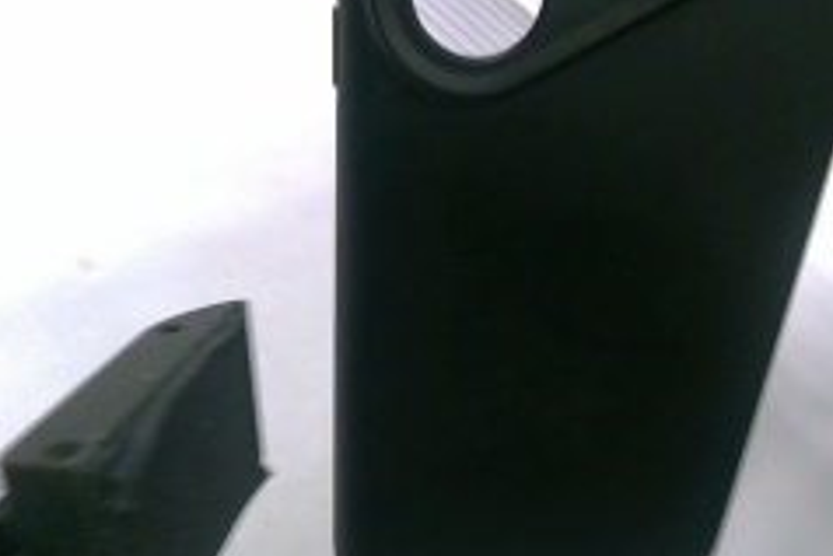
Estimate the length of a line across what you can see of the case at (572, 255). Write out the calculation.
Real size ≈ 7.5 cm
Endpoints: (337, 255), (799, 255)
Apparent size = 799 - 337 = 462 px
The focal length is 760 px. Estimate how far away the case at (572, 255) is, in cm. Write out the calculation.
Distance = focal length · real size / apparent size = 760 · 7.5 / 462 = 12.3 cm
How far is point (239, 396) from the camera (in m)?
0.087
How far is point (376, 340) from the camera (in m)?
0.118
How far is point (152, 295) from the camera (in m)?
0.202
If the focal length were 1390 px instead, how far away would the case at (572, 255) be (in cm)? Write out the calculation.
Distance = focal length · real size / apparent size = 1390 · 7.5 / 462 = 22.6 cm
